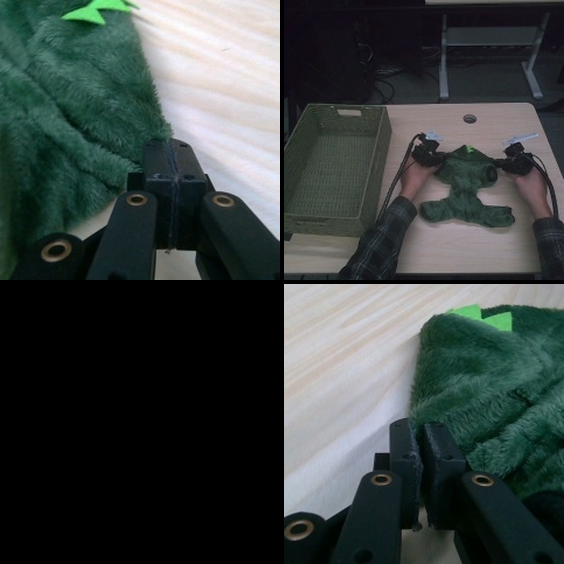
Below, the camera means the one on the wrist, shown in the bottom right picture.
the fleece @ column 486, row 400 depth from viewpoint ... 10.5 cm
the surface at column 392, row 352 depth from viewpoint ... 15.2 cm
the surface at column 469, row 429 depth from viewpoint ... 10.2 cm
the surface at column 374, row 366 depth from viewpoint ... 14.4 cm
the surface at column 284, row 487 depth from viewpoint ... 10.0 cm
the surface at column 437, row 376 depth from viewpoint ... 11.7 cm
